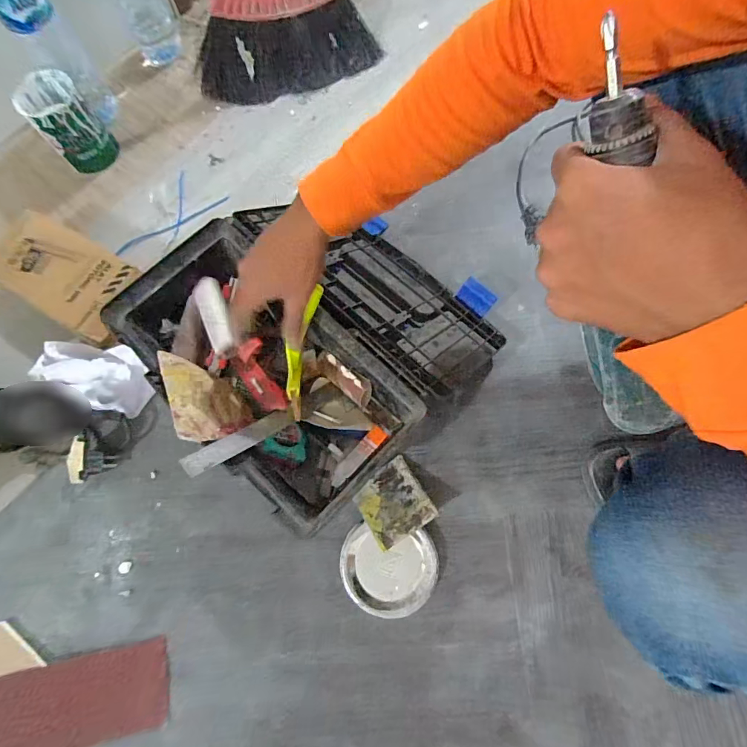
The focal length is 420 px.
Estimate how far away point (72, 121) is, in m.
0.698
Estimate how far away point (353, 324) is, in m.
0.519
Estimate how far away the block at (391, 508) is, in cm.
57.5
